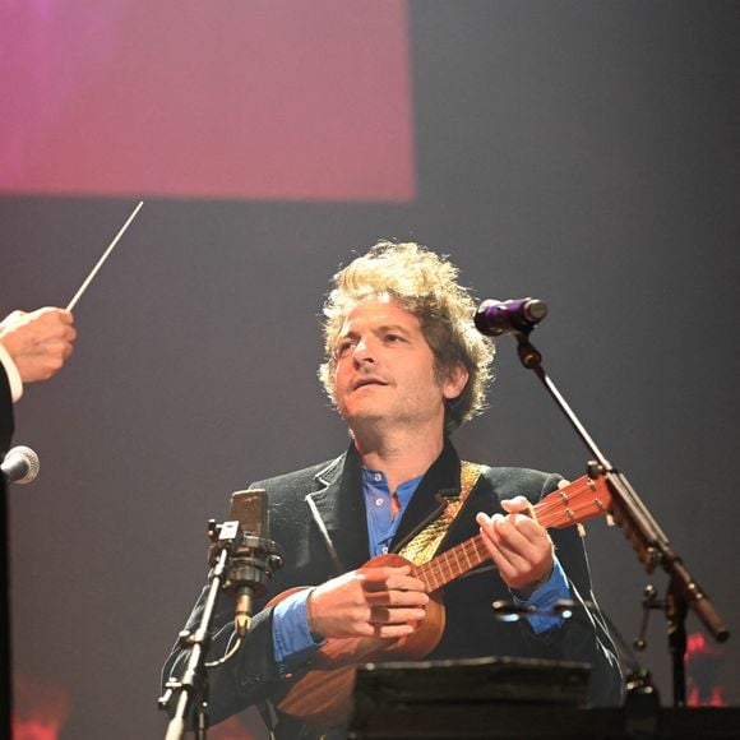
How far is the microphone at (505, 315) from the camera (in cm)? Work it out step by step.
Edges: (473, 319), (546, 316)
Physical span parallel to the image plane ≈ 20.1 cm
Span in the image = √((546 − 473)² + (319 − 316)²) = 73 px
Focal length ≈ 1210 px
Distance = focal length × physical span / span in the image = 1210 × 20.1 / 73 = 333.2 cm
